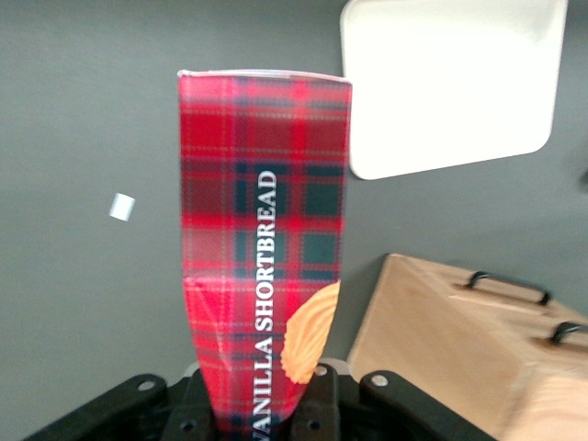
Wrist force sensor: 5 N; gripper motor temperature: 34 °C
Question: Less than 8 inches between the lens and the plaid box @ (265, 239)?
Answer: yep

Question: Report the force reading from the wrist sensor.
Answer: The wrist force sensor reads 5 N.

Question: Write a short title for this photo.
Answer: Tartan Shortbread Box in Gripper

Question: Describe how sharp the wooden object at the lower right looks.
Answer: It looks somewhat blurry, with soft edges and grain.

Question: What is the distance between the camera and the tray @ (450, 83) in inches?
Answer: about 22.3 inches

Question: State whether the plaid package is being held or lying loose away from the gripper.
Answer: It appears to be held between the gripper's black fingers.

